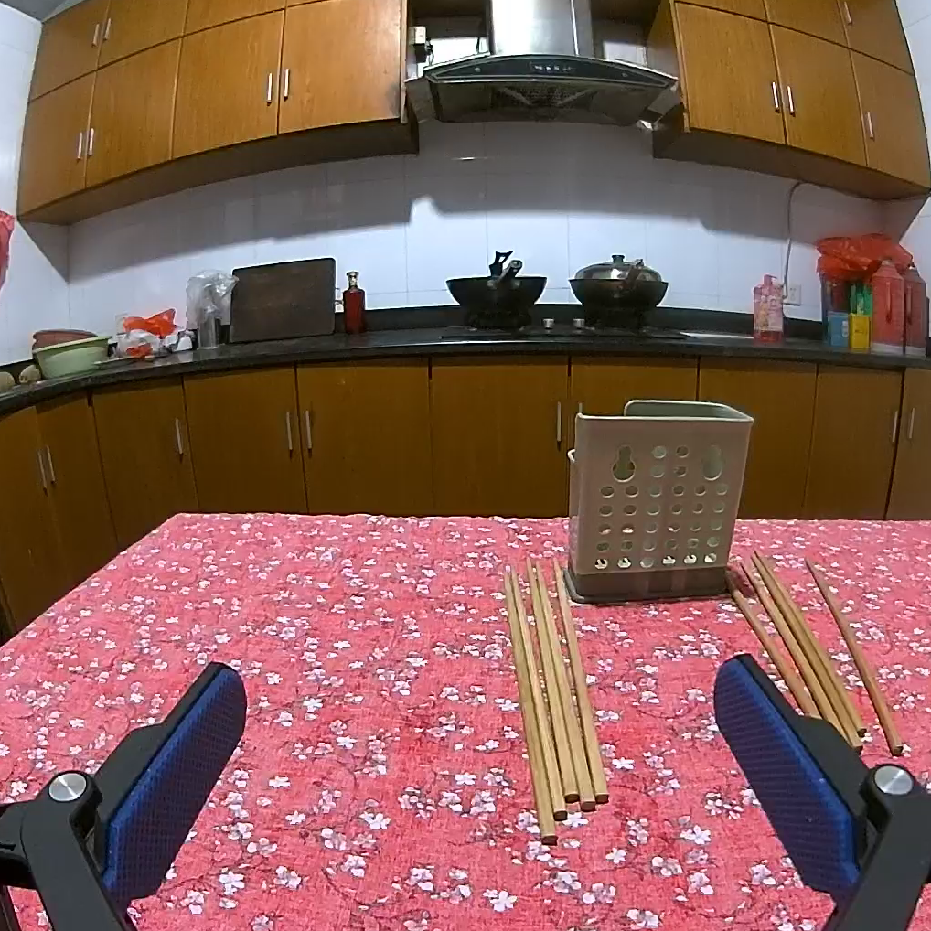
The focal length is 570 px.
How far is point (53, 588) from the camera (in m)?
1.308
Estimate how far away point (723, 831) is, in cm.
20.6
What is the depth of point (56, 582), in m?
1.325
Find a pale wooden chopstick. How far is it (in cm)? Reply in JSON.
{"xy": [535, 727], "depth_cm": 28.4}
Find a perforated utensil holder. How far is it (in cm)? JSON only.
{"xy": [657, 475], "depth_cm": 38.8}
